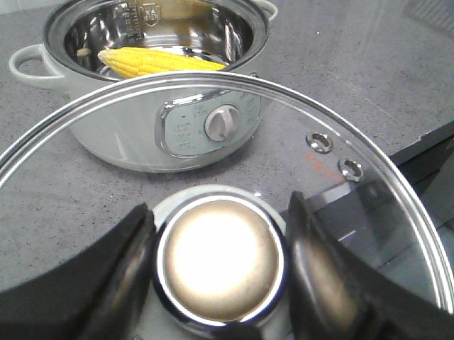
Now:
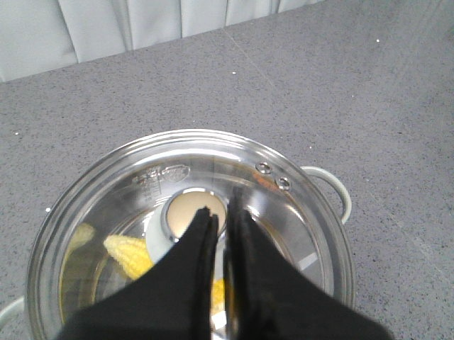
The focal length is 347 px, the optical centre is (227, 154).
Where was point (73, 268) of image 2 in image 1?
[75, 43]
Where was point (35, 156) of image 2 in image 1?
hidden
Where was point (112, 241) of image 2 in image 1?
[105, 53]
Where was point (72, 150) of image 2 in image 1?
hidden
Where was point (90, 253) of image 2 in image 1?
[87, 49]
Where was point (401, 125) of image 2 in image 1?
[343, 25]
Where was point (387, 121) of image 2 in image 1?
[332, 24]
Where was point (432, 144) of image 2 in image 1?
[367, 35]
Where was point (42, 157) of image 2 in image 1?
hidden
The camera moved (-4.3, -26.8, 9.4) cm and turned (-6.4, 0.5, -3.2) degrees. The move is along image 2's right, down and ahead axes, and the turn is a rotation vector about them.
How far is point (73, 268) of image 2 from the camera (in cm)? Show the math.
In image 1: (75, 43)
Lens distortion: small
Corrected for the turn = (75, 43) rotated by (6.4, -0.5, 3.2) degrees = (72, -11)
Parallax in y = -11 - 268 = -279 px
Pixels from centre = -11 - 154 = -165 px
Depth = (focal length * move down - pixels from centre * move ahead) / parallax = (347 * (-26.8) - (-165) * 9.4) / (-279) = (-9299.6 - (-1551)) / (-279) = -7748.6 / (-279) = 27.8 cm
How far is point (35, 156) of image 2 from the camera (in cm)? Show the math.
In image 1: hidden, so can't triangulate
Depth: about 47.4 cm
